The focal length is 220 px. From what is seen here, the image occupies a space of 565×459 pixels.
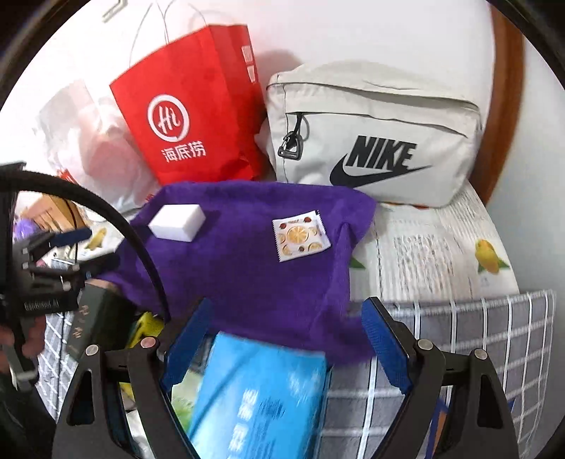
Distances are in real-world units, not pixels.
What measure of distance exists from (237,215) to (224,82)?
19.4 centimetres

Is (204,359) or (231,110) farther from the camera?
(231,110)

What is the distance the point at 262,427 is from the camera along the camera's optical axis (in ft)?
0.344

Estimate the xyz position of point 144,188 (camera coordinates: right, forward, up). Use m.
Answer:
(-0.303, 0.383, 0.110)

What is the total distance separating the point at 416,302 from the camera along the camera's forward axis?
0.186 m

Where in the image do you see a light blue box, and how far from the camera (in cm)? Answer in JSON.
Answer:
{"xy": [261, 395], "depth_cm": 12.0}

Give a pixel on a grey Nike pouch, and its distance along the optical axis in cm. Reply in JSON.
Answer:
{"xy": [374, 134], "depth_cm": 23.1}

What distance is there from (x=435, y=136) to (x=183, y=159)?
38.8cm

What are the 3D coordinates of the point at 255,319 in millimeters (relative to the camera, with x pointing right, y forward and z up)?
(-32, 211, -81)

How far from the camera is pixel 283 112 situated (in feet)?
0.858

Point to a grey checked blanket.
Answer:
[477, 328]

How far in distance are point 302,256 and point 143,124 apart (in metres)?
0.341

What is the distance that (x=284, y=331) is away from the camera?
0.648 feet

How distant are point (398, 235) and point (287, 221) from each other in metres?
0.149

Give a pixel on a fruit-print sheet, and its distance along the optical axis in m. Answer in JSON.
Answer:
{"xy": [434, 254], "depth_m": 0.230}

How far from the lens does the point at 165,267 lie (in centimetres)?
27.4

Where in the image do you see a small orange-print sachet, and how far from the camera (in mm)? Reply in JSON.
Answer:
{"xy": [301, 236], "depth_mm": 271}

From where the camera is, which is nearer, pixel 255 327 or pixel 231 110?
pixel 255 327

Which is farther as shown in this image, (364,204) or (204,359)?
(364,204)

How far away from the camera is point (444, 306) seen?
171 mm

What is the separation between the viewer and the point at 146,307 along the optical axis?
205mm

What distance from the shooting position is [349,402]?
14.9 centimetres

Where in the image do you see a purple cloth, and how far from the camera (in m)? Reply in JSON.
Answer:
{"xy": [254, 268], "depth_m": 0.253}
